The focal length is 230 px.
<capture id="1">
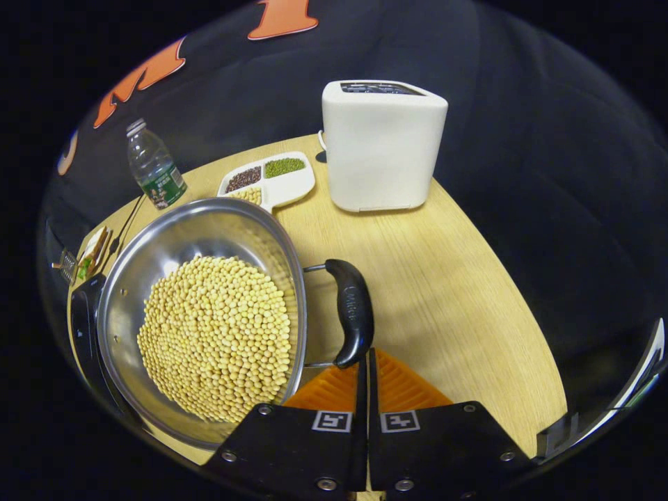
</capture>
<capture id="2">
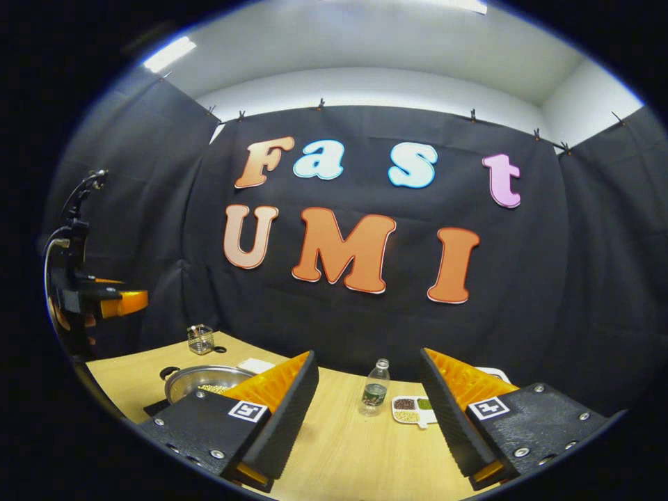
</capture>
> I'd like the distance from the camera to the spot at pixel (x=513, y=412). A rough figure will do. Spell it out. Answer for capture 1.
One hundred four millimetres.
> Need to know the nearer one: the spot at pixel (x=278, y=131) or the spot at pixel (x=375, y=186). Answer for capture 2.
The spot at pixel (x=375, y=186).
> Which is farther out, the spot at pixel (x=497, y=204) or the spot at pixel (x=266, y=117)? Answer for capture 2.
The spot at pixel (x=266, y=117).
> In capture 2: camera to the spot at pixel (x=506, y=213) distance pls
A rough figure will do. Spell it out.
Six hundred sixty millimetres.
